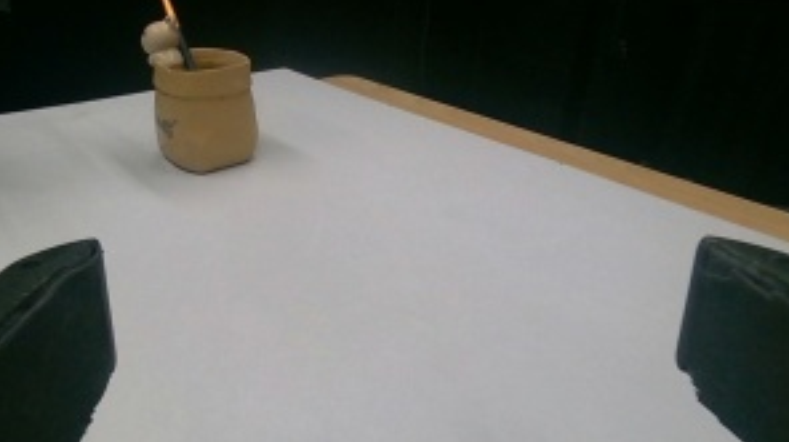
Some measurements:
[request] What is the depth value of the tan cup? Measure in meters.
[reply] 0.409 m.
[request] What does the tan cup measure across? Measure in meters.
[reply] 0.071 m.
